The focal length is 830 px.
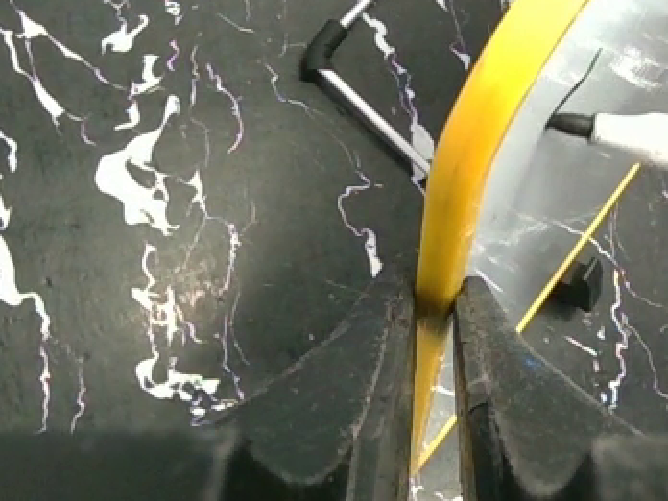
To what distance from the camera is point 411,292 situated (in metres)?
0.13

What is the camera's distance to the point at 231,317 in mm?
345

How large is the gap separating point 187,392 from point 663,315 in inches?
8.88

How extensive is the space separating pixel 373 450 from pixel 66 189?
11.29 inches

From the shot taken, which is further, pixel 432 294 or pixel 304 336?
pixel 304 336

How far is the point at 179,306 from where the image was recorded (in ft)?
1.12

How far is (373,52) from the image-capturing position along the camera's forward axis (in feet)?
1.25

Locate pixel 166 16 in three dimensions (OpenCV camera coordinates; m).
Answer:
(-0.071, -0.100, 0.360)

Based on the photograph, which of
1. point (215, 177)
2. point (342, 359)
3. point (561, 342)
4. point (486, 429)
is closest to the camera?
point (486, 429)

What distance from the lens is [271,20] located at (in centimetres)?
37.1

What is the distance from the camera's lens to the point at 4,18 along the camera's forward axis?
0.34 meters

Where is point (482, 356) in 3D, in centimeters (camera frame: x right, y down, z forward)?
(1.8, 1.3, 10.0)

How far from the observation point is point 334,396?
0.09m

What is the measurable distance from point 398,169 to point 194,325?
11.1cm

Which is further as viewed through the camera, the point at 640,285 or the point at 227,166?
the point at 640,285

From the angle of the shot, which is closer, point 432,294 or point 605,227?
point 432,294

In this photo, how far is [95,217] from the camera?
1.112 feet

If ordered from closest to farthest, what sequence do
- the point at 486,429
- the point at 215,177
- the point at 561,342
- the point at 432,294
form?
the point at 486,429
the point at 432,294
the point at 215,177
the point at 561,342

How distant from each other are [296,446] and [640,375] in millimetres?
347

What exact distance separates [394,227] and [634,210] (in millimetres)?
128

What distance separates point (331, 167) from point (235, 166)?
0.04 metres

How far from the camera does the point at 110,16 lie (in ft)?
1.16

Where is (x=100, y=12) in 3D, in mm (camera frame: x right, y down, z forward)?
(-96, -99, 353)
